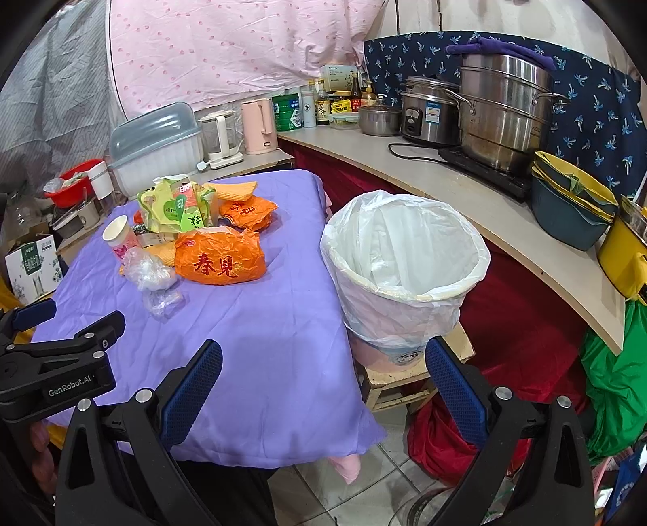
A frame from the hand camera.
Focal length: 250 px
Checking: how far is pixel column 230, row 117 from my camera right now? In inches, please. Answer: Somewhere near 33.3 inches.
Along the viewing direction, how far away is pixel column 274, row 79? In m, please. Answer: Roughly 0.940 meters.
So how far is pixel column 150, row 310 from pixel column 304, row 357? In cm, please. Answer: 23.0 centimeters or so.
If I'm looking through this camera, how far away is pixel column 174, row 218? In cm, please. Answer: 37.2 centimeters.
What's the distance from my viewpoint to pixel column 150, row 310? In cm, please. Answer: Depth: 29.0 centimeters.
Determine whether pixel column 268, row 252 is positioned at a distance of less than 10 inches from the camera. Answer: No.
